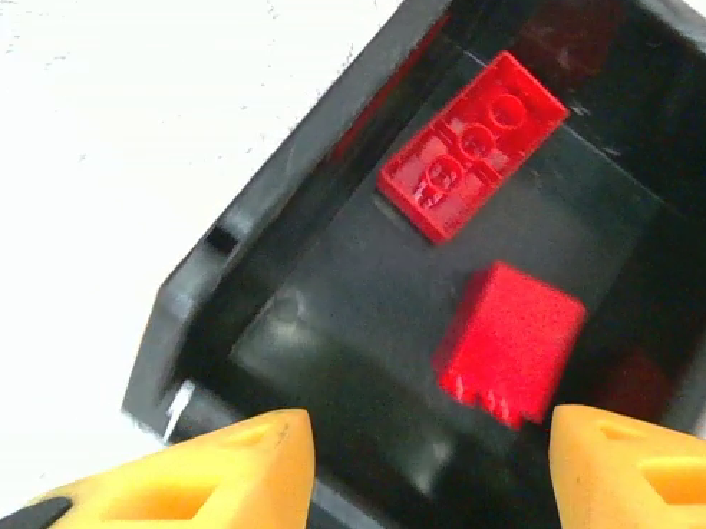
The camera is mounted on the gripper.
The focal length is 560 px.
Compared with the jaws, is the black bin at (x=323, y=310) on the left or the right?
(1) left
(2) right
(1) left
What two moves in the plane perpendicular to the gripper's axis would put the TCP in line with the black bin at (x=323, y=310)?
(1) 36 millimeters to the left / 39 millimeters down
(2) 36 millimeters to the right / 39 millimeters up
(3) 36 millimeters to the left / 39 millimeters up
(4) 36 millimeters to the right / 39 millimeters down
(1) 36 millimeters to the left / 39 millimeters down
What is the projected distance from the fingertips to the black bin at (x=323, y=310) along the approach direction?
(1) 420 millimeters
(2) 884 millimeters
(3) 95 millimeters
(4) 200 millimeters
(3) 95 millimeters
